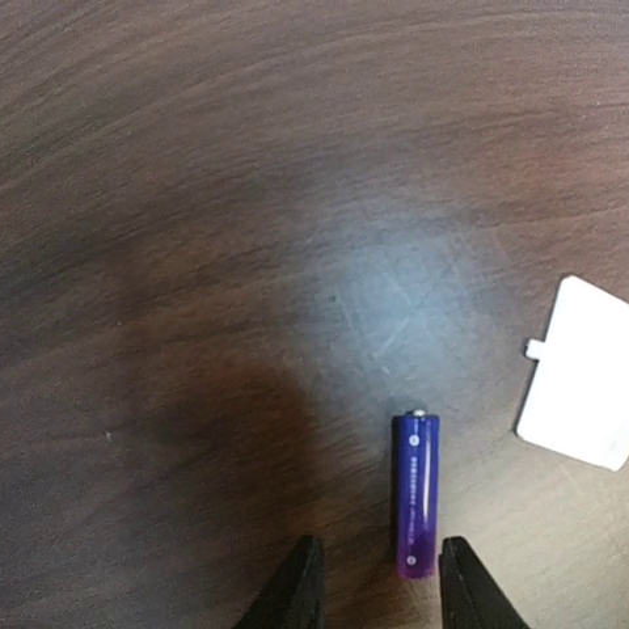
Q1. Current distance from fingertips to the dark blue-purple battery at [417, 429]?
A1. 32 millimeters

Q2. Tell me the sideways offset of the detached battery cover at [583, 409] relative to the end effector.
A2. 58 millimeters to the right

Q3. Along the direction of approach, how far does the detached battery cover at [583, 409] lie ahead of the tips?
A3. 34 millimeters

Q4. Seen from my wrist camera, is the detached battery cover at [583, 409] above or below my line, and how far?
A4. 17 millimeters up

